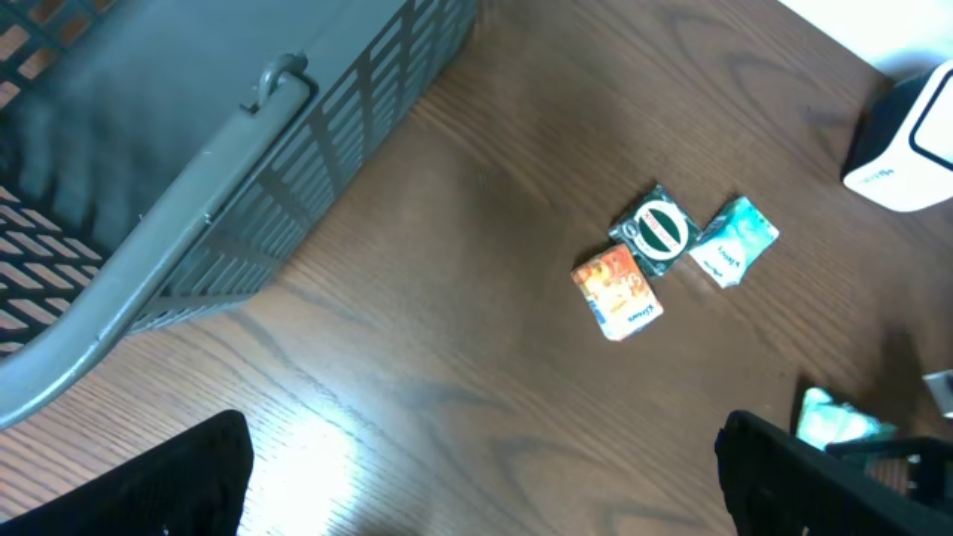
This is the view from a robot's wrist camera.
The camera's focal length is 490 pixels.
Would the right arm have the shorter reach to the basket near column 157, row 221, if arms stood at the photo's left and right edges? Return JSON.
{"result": "no"}
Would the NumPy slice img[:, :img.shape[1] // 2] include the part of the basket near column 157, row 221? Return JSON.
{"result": "yes"}
